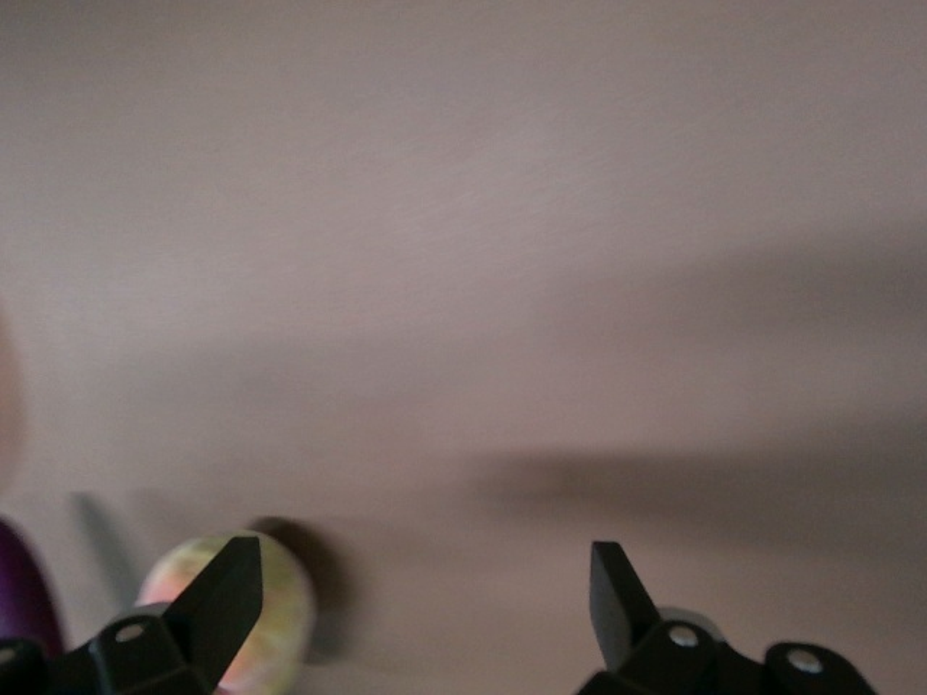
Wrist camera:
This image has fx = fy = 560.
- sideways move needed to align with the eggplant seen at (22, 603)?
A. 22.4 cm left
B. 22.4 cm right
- A. 22.4 cm left
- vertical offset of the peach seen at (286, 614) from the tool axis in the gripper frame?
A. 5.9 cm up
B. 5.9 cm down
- B. 5.9 cm down
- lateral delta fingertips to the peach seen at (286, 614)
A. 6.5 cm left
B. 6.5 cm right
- A. 6.5 cm left
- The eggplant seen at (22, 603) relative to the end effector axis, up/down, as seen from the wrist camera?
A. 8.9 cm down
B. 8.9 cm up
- A. 8.9 cm down
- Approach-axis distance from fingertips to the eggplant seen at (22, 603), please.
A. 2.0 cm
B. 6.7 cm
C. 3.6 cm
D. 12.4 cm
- D. 12.4 cm
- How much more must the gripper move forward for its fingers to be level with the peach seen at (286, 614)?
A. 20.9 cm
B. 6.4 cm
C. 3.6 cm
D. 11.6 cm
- B. 6.4 cm
